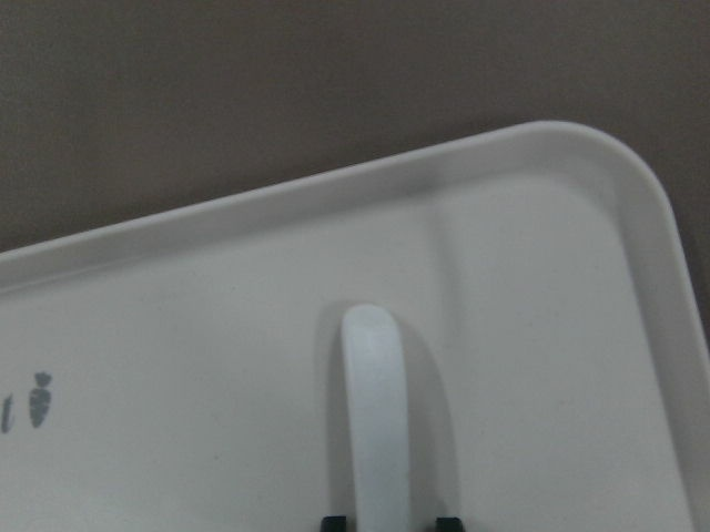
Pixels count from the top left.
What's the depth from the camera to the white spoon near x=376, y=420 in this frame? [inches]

5.7

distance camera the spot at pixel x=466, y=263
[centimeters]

15.6

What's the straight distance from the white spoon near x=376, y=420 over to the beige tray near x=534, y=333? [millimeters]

54

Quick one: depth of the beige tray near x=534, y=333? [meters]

0.155

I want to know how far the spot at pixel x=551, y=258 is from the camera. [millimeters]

155

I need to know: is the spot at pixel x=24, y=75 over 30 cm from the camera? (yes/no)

no

